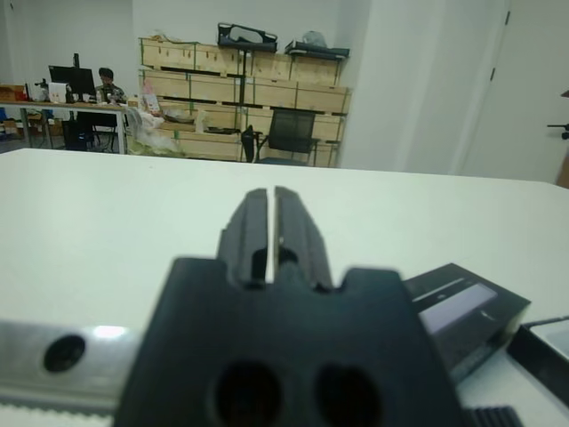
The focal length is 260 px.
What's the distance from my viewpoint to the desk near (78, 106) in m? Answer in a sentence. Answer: Its depth is about 2.54 metres.
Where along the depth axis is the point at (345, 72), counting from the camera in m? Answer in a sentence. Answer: The camera is 2.63 metres from the point at (345, 72).
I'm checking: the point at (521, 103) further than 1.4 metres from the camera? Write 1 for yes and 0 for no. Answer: 1
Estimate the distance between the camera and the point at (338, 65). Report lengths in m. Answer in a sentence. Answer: I'd estimate 2.69 metres.
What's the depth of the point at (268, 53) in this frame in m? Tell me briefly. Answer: Maybe 2.64 metres.
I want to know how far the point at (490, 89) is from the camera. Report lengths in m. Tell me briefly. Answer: Depth: 2.33 metres.
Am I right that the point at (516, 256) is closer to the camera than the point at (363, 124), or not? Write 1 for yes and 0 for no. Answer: 1
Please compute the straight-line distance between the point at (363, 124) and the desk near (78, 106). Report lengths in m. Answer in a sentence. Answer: They're about 2.78 metres apart.
